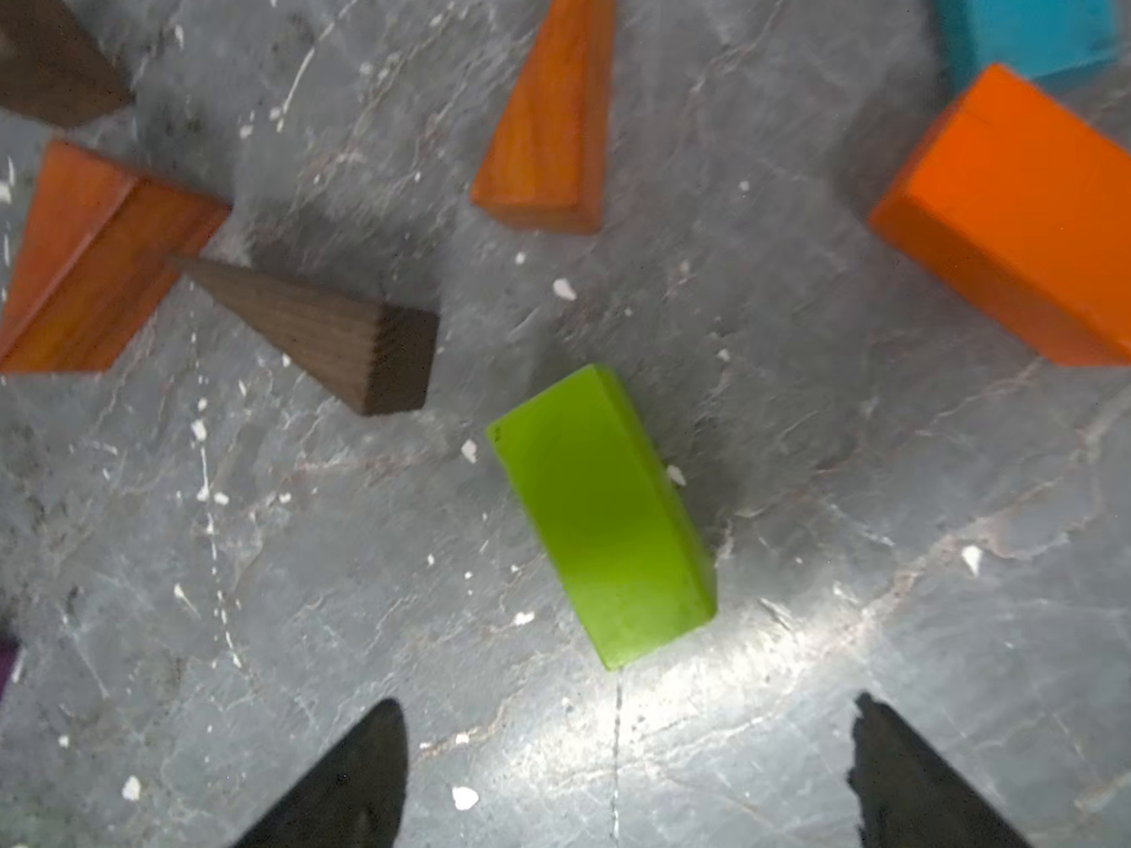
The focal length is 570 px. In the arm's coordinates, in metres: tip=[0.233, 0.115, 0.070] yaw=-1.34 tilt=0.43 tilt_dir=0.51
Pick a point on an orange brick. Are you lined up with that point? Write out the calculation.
Orange brick: at (1026, 210)
Spot straight below the gripper: (664, 630)
Offset right in the picture ≈ 0.074 m
Offset up in the picture ≈ 0.086 m
Picture right, in the arm's axes = (cos(yaw), sin(yaw)) = (cos(-1.34), sin(-1.34)) = (0.229, -0.973)
Picture up, in the arm's axes = (-sin(yaw), cos(yaw)) = (0.973, 0.229)
Move = offset right × picture right + offset up × picture up = 0.074 × (0.229, -0.973) + 0.086 × (0.973, 0.229) = (0.101, -0.052) m
Goal = tip + move = (0.233, 0.115) + (0.101, -0.052) = (0.334, 0.063) m
Distance to move = √(0.101² + (-0.052)²) = 0.114 m
Lined up (within 0.02 m)? 0.114 ≥ 0.02, so no
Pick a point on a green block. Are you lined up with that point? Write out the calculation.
Green block: at (577, 453)
Spot straight below the gripper: (664, 630)
Offset right in the picture ≈ -0.021 m
Offset up in the picture ≈ 0.038 m
Picture right, in the arm's axes = (cos(yaw), sin(yaw)) = (cos(-1.34), sin(-1.34)) = (0.229, -0.973)
Picture up, in the arm's axes = (-sin(yaw), cos(yaw)) = (0.973, 0.229)
Move = offset right × picture right + offset up × picture up = -0.021 × (0.229, -0.973) + 0.038 × (0.973, 0.229) = (0.032, 0.029) m
Goal = tip + move = (0.233, 0.115) + (0.032, 0.029) = (0.265, 0.144) m
Distance to move = √(0.032² + 0.029²) = 0.043 m
Lined up (within 0.02 m)? 0.043 ≥ 0.02, so no
